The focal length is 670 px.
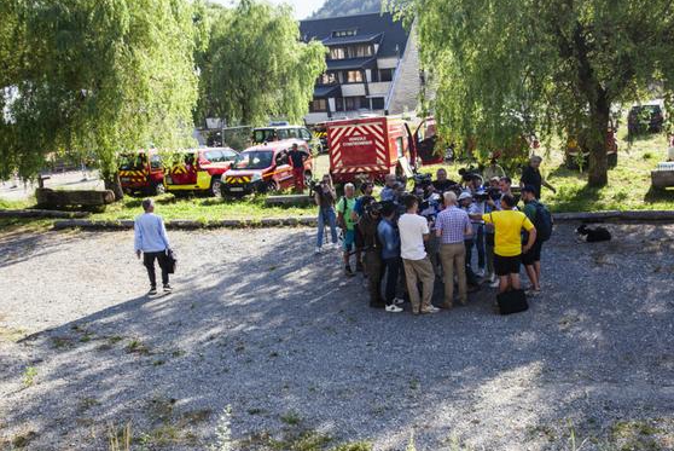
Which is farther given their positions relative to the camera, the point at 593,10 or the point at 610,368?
the point at 593,10

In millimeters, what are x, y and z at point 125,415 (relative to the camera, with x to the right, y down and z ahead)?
(-2336, 2093, 7429)

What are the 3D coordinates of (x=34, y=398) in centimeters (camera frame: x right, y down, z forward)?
(-364, 208, 815)

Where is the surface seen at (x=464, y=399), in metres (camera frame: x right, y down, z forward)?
(1.35, 1.85, 7.03)

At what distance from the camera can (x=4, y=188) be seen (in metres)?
32.4

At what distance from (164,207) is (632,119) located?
17186mm

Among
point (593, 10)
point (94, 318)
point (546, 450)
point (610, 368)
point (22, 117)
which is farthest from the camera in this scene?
point (22, 117)

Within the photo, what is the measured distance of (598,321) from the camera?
29.6 feet

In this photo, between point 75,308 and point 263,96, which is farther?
point 263,96

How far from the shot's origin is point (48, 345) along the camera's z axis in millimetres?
10076

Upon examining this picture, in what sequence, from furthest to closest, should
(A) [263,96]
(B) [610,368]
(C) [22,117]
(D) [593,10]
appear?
1. (A) [263,96]
2. (C) [22,117]
3. (D) [593,10]
4. (B) [610,368]

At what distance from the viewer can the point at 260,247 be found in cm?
1521

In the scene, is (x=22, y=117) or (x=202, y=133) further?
(x=202, y=133)

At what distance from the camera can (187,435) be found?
6.83 metres

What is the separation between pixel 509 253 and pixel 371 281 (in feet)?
7.15

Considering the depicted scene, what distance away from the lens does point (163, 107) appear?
20.1 m

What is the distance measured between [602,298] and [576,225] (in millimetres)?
4642

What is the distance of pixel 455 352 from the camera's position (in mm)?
8407

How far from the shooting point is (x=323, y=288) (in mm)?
11744

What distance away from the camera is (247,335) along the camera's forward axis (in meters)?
9.75

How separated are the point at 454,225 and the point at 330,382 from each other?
3.38 metres

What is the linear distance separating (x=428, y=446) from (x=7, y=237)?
1648 cm

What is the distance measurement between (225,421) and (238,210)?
12.5 metres
